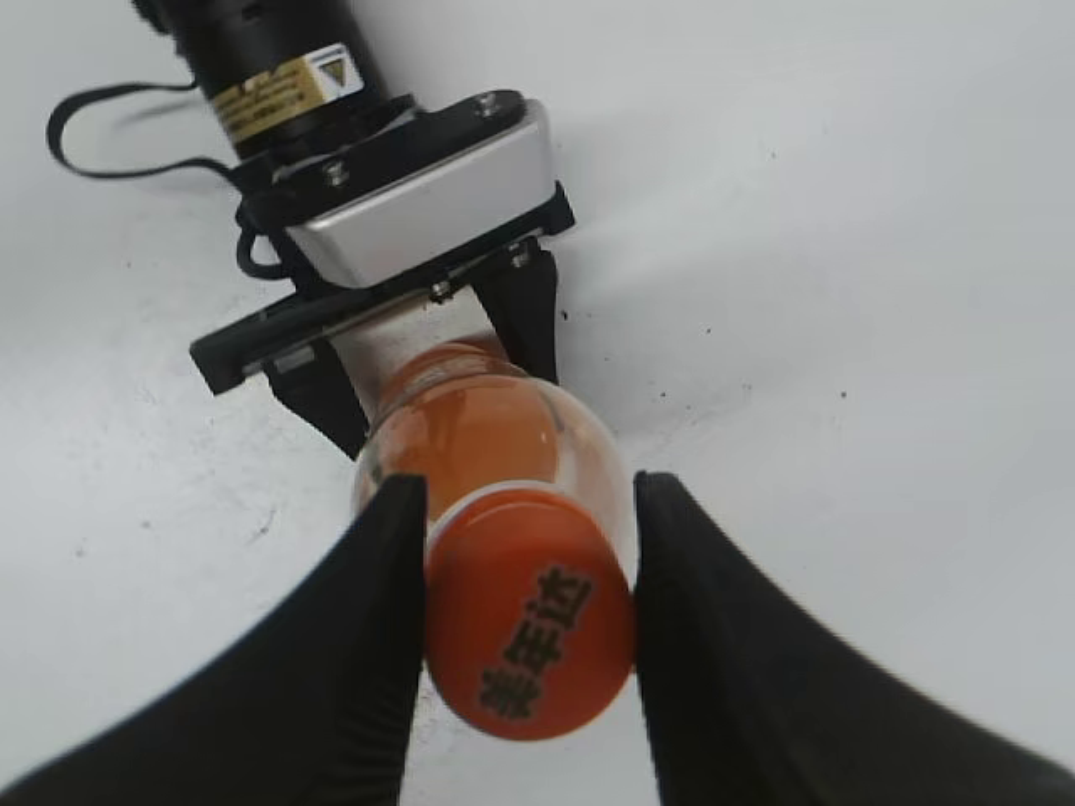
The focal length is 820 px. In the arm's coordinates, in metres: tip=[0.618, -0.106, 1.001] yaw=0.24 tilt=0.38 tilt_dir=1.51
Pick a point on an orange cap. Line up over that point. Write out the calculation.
Orange cap: pixel (529, 630)
Spot straight below the gripper: (533, 544)
Offset right in the image ≈ -0.003 m
Offset up in the image ≈ -0.008 m
Image right, in the arm's axes = (cos(yaw), sin(yaw)) = (cos(0.24), sin(0.24)) = (0.971, 0.238)
Image up, in the arm's axes = (-sin(yaw), cos(yaw)) = (-0.238, 0.971)
Move = offset right × image right + offset up × image up = -0.003 × (0.971, 0.238) + (-0.008) × (-0.238, 0.971) = (-0.001, -0.008) m
Target = tip + move = (0.618, -0.106) + (-0.001, -0.008) = (0.617, -0.114) m
Distance to move = √((-0.001)² + (-0.008)²) = 0.008 m
Lined up before the move (within 0.02 m)? 0.008 < 0.02, so yes
